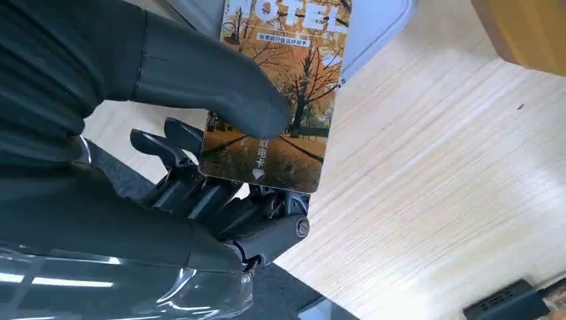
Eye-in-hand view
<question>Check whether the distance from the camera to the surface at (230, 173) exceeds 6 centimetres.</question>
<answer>Yes.</answer>
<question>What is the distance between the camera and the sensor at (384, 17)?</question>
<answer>14.2 centimetres.</answer>
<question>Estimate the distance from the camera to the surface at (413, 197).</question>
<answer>23.2 centimetres.</answer>
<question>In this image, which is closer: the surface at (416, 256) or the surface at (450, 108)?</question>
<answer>The surface at (450, 108).</answer>
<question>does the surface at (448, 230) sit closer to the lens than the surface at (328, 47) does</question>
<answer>No.</answer>
